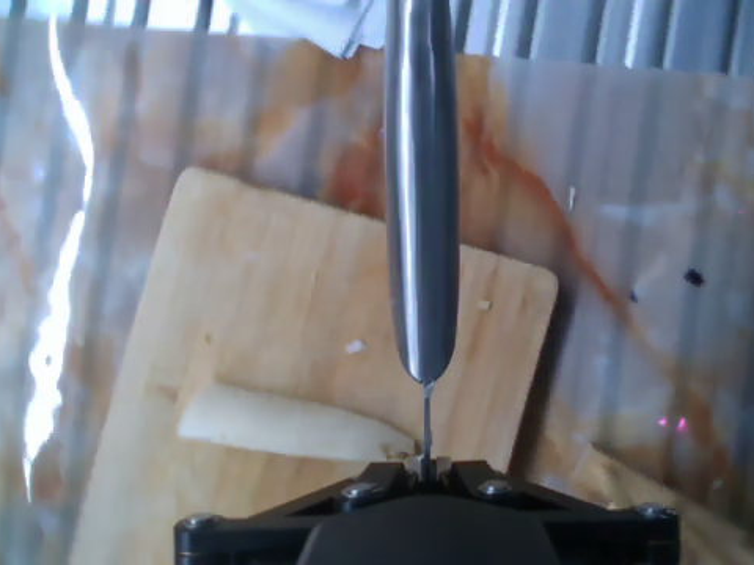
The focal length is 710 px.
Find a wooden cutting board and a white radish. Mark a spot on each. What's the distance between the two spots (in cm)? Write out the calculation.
Wooden cutting board: pixel (267, 280), depth ≈ 41.9 cm
White radish: pixel (242, 418), depth ≈ 40.7 cm
Difference in the image plane ≈ 8.0 cm
Depth difference = 41.9 - 40.7 = 1.2 cm
Straight-line distance = √(difference in the image plane² + depth difference²) = √(8.0² + 1.2²) = 8.1 cm
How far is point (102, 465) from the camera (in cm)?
42.0
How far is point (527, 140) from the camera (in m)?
0.431
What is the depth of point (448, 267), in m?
0.157
